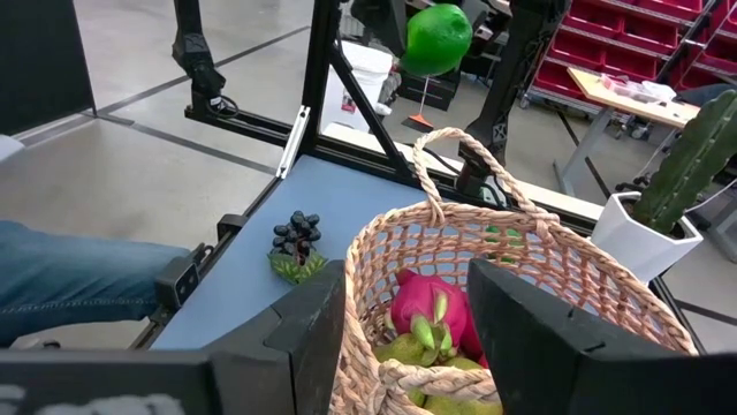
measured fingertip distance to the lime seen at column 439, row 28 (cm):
22.9
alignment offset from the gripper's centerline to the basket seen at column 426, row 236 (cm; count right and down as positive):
(5.5, 12.9)
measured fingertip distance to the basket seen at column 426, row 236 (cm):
33.4
